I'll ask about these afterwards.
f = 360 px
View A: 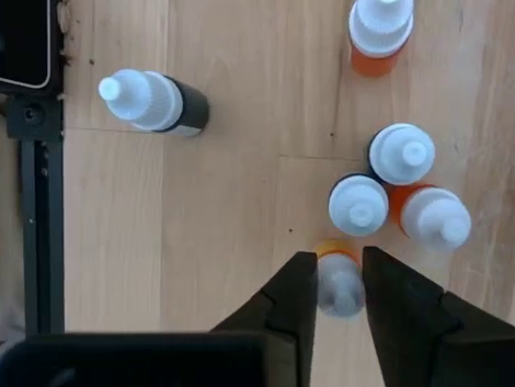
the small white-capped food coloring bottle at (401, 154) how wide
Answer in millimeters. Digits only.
18
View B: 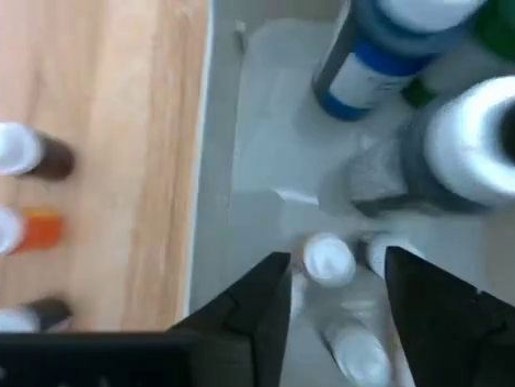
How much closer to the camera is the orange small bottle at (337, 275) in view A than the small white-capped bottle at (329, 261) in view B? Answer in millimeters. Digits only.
30
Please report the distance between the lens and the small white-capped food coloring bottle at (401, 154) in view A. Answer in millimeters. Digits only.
90
